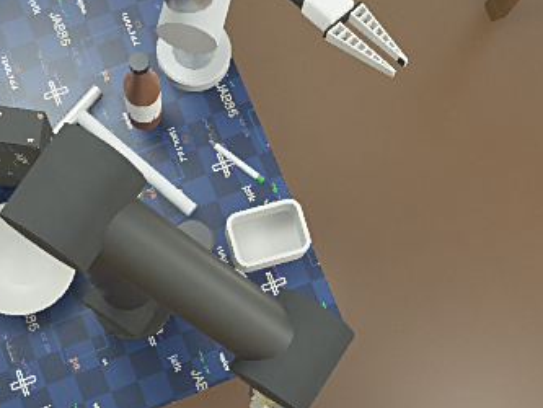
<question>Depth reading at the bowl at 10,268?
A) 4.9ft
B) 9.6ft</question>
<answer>A</answer>
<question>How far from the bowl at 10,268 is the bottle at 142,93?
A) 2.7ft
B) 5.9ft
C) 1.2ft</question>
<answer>C</answer>
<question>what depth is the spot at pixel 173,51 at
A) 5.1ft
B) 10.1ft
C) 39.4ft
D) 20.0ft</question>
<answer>A</answer>
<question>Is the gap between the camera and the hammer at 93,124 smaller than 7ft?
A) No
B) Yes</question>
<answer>B</answer>
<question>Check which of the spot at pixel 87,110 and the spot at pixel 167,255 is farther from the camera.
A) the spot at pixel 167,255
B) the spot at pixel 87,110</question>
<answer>B</answer>
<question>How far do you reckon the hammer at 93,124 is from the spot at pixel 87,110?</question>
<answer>0.1ft</answer>
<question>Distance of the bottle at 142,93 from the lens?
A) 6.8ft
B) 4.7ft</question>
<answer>B</answer>
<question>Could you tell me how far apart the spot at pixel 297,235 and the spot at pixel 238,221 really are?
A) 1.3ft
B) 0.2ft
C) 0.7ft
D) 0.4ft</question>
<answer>D</answer>
